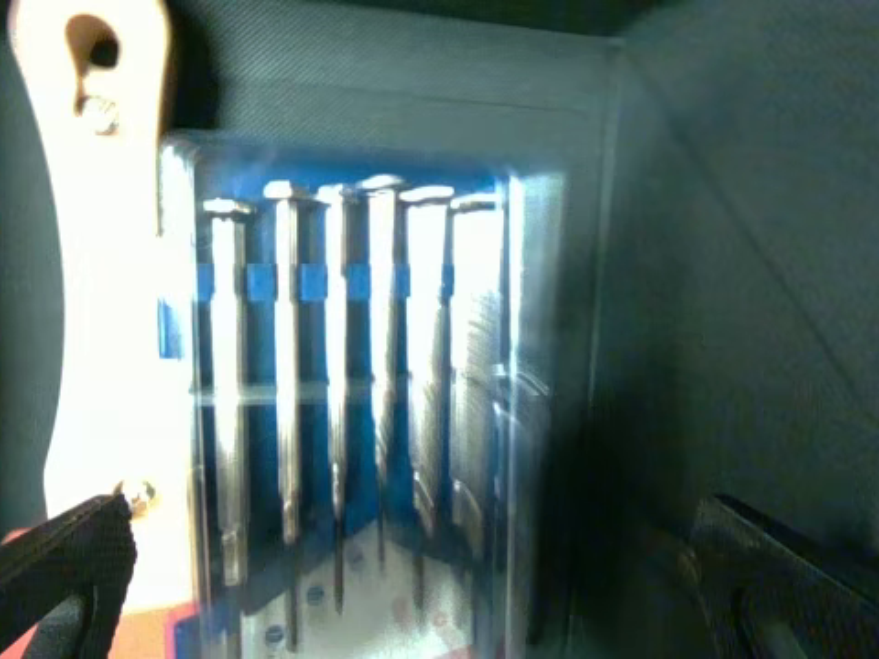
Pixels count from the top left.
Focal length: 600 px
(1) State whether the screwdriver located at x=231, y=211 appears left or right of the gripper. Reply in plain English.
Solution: In the photo, the screwdriver located at x=231, y=211 is found to the left of the gripper.
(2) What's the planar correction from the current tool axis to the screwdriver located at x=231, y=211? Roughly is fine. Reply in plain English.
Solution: To line the gripper up with the screwdriver located at x=231, y=211 in its own frame, it should move 0.03 m left and 0.04 m up.
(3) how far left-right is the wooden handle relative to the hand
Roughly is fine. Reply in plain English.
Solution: The left/right displacement of the wooden handle relative to the tool tip is 0.06 m left.
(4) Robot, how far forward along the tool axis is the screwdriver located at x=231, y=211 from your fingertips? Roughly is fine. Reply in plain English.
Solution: The forward distance from the fingertips along the tool axis to the screwdriver located at x=231, y=211 is 0.04 m.
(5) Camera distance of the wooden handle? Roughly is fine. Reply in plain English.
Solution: Measured from the camera, the wooden handle is 0.11 m away.
